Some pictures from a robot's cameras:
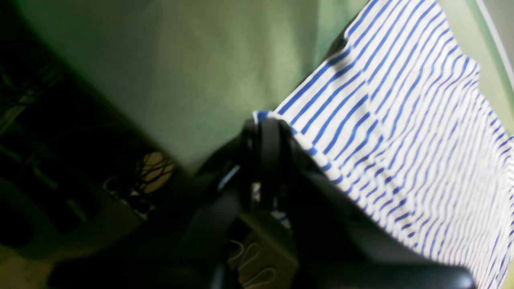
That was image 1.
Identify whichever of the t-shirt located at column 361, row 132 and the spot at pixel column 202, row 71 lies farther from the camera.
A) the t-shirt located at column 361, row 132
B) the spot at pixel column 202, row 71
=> A)
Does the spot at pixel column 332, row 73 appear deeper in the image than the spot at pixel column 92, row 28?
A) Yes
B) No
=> A)
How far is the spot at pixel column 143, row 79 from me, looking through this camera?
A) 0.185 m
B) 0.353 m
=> A)
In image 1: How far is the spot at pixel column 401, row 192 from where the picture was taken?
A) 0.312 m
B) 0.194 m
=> A)
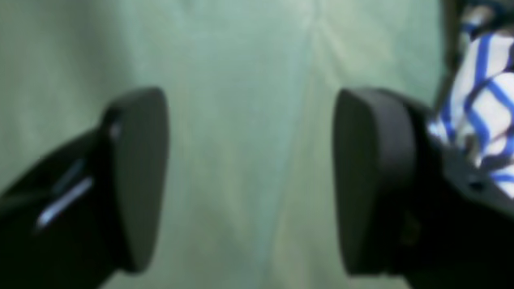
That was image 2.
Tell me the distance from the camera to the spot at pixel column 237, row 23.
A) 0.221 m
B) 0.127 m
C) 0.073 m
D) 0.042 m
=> A)
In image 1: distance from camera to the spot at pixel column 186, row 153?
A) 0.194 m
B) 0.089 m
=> A)
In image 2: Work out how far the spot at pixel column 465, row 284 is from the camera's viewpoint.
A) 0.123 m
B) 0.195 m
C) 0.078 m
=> C)
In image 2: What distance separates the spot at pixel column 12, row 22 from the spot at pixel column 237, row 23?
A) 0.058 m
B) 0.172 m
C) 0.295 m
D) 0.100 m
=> D)
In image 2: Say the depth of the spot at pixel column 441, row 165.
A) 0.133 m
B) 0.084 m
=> B)
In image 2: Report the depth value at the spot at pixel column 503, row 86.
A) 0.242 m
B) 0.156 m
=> A)
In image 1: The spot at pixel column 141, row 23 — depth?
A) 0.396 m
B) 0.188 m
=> B)
